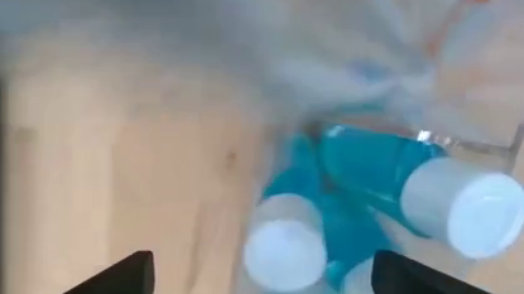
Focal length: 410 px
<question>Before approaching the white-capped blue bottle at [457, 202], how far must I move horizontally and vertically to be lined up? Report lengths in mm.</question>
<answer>Shift 44 mm right and 21 mm up.</answer>
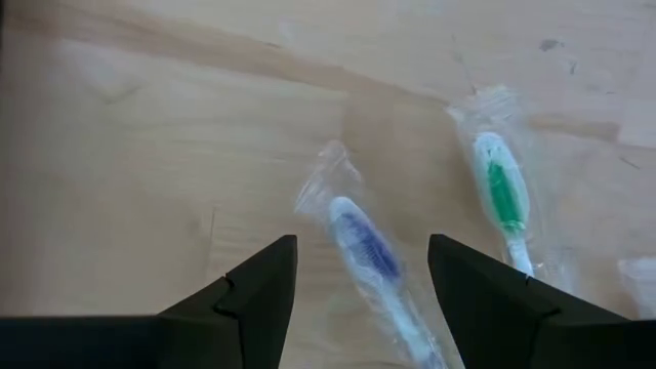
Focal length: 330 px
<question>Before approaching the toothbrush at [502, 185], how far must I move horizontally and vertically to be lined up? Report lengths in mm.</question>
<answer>Shift 44 mm right and 21 mm up.</answer>
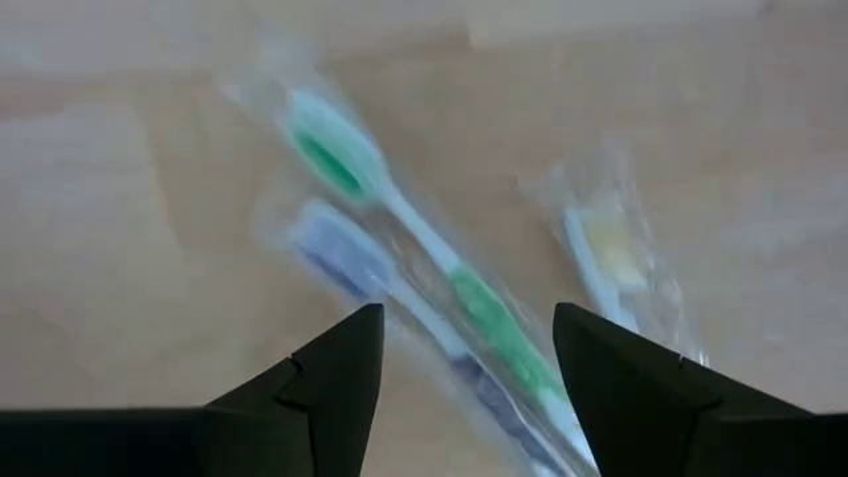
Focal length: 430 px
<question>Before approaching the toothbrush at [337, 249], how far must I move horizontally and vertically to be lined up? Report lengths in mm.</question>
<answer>Shift 37 mm left and 9 mm up.</answer>
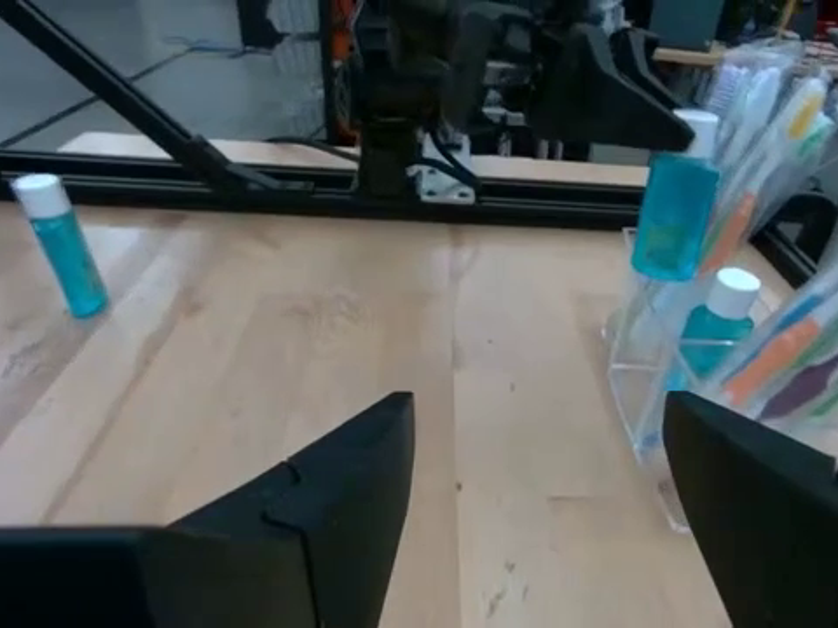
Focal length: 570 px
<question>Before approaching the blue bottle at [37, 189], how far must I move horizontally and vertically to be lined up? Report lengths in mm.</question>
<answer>Shift 276 mm left and 10 mm up.</answer>
